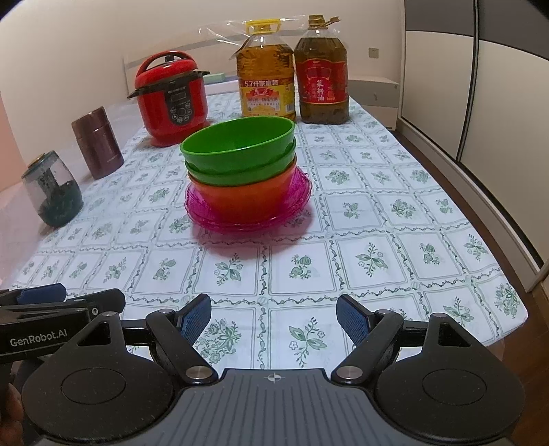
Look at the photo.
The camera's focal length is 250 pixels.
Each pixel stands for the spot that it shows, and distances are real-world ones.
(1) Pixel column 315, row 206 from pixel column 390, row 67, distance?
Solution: 213.5 cm
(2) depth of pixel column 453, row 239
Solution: 31.6 cm
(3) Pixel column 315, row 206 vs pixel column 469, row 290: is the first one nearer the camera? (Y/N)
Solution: N
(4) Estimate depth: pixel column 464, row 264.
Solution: 28.0 cm
